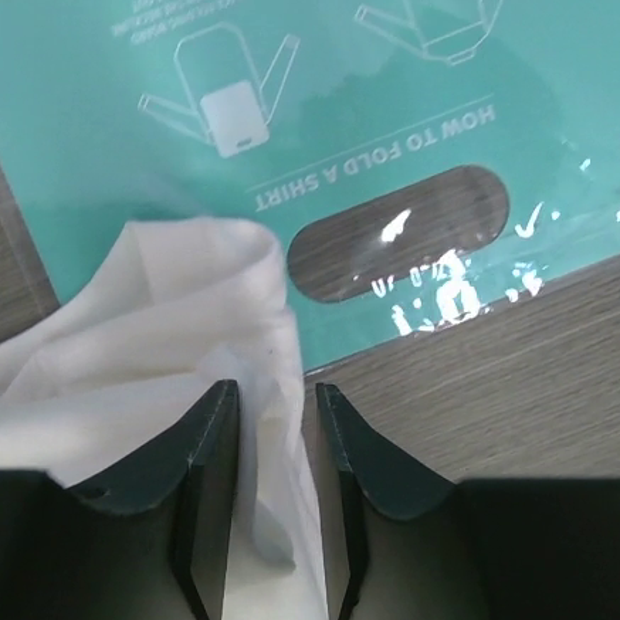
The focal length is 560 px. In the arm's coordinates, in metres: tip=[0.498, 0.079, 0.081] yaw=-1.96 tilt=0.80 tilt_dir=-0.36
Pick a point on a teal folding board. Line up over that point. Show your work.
Teal folding board: at (278, 108)
Spot straight below the gripper: (280, 381)
Gap right in the picture ~ -0.002 m
Gap up in the picture ~ 0.093 m
Picture right, in the arm's axes = (cos(yaw), sin(yaw)) = (cos(-1.96), sin(-1.96)) = (-0.379, -0.925)
Picture up, in the arm's axes = (-sin(yaw), cos(yaw)) = (0.925, -0.379)
Move = gap right * picture right + gap up * picture up = -0.002 * (-0.379, -0.925) + 0.093 * (0.925, -0.379) = (0.087, -0.033) m
Goal = tip + move = (0.498, 0.079) + (0.087, -0.033) = (0.585, 0.046) m
Distance to move = sqrt(0.087**2 + (-0.033)**2) = 0.093 m
Lined up already (within 0.02 m)? 0.093 >= 0.02, so no
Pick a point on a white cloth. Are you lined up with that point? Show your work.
White cloth: at (180, 311)
Spot straight below the gripper: (280, 381)
Gap right in the picture ~ -0.033 m
Gap up in the picture ~ 0.021 m
Picture right, in the arm's axes = (cos(yaw), sin(yaw)) = (cos(-1.96), sin(-1.96)) = (-0.379, -0.925)
Picture up, in the arm's axes = (-sin(yaw), cos(yaw)) = (0.925, -0.379)
Move = gap right * picture right + gap up * picture up = -0.033 * (-0.379, -0.925) + 0.021 * (0.925, -0.379) = (0.032, 0.023) m
Goal = tip + move = (0.498, 0.079) + (0.032, 0.023) = (0.530, 0.102) m
Distance to move = sqrt(0.032**2 + 0.023**2) = 0.039 m
Lined up (within 0.02 m)? 0.039 >= 0.02, so no
